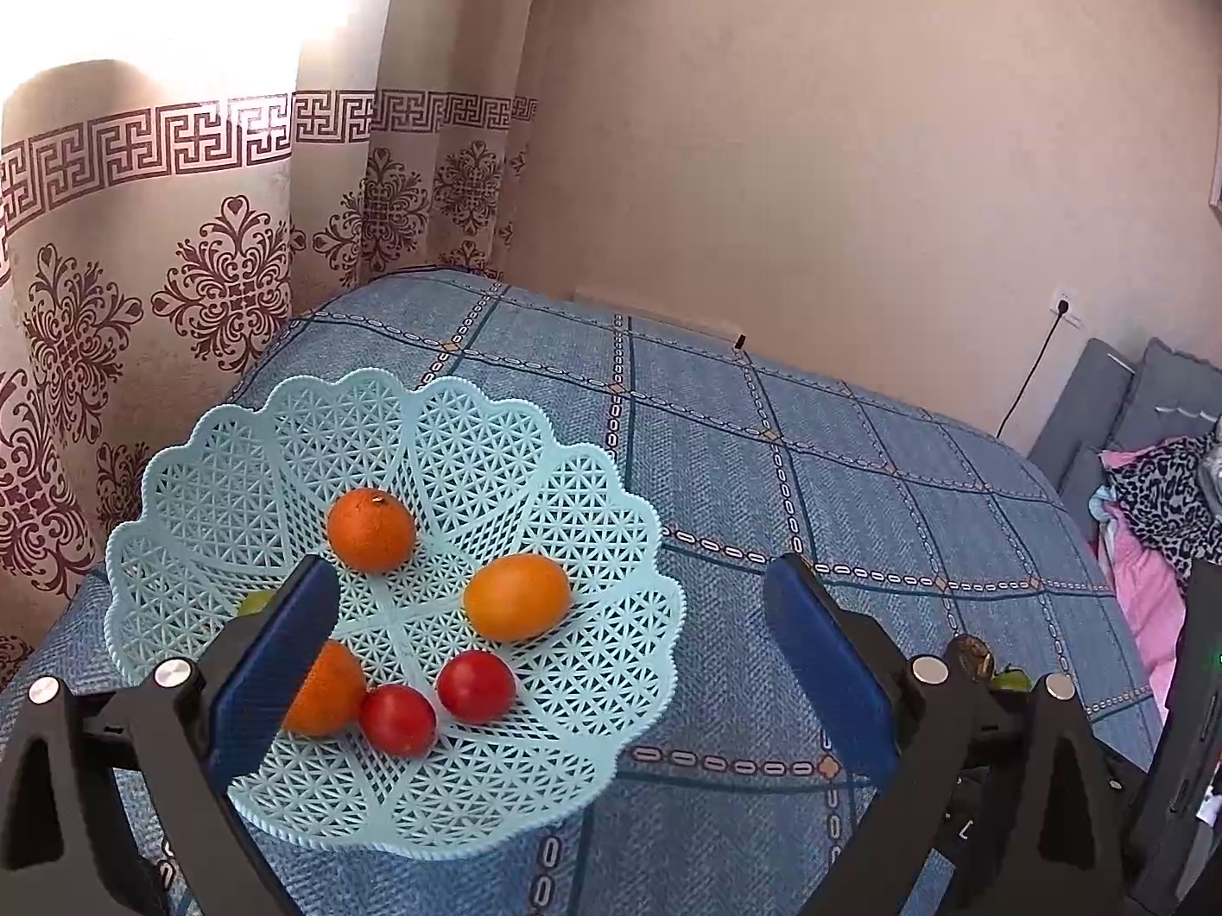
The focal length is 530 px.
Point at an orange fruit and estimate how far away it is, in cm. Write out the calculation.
Position in the image: (516, 596)
Edges: (468, 619), (565, 575)
Span in the image = √((565 − 468)² + (619 − 575)²) = 107 px
Real span ≈ 4.3 cm
Distance from the camera = focal length × real span / span in the image = 530 × 4.3 / 107 = 21.3 cm
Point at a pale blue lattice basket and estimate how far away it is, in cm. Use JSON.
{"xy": [483, 475], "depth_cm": 26.6}
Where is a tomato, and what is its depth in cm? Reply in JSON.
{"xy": [396, 717], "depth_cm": 15.7}
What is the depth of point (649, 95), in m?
0.960
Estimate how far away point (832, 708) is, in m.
0.073
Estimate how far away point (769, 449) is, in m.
0.377
